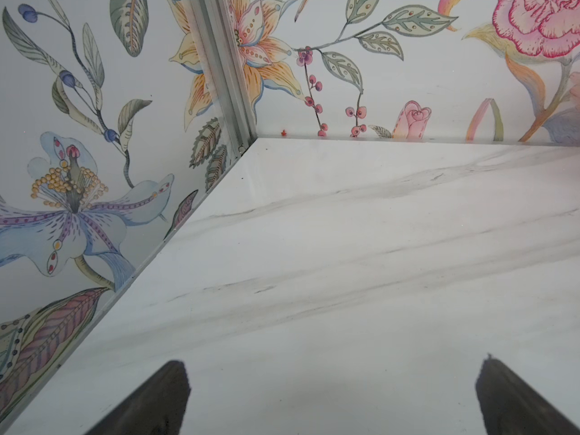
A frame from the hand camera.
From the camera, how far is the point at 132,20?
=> It's roughly 13.6 in from the lens.
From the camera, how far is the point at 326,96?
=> It's roughly 18.0 in from the lens.
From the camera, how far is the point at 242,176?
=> It's roughly 15.9 in from the lens.
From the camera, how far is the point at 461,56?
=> It's roughly 14.3 in from the lens.
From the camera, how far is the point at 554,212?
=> It's roughly 10.1 in from the lens.
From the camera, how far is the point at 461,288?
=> It's roughly 8.7 in from the lens.
